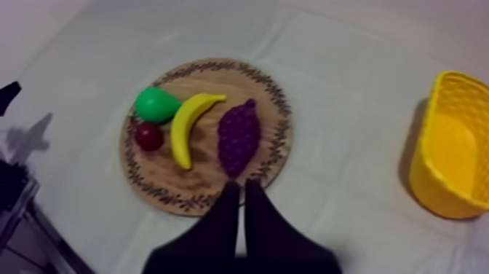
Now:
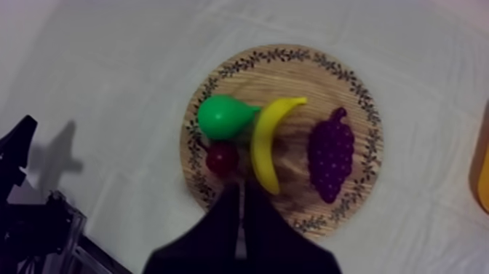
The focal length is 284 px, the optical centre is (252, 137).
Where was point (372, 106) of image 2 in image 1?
[284, 101]
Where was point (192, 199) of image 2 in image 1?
[122, 172]
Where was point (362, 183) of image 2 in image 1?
[269, 165]
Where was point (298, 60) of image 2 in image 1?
[225, 69]
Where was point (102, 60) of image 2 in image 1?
[84, 71]
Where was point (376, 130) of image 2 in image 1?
[286, 121]
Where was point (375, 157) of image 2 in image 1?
[283, 143]
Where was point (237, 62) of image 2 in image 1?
[177, 71]
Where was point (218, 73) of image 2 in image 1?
[162, 79]
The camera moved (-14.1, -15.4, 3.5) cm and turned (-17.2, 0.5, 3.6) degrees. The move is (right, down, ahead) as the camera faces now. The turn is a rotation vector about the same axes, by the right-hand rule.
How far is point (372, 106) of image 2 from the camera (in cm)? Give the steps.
Same point in image 1: (284, 101)
Lens distortion: too large to triangulate
Depth ≈ 40.3 cm
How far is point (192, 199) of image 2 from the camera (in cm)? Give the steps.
Same point in image 1: (122, 172)
Lens distortion: too large to triangulate
Depth ≈ 41.8 cm
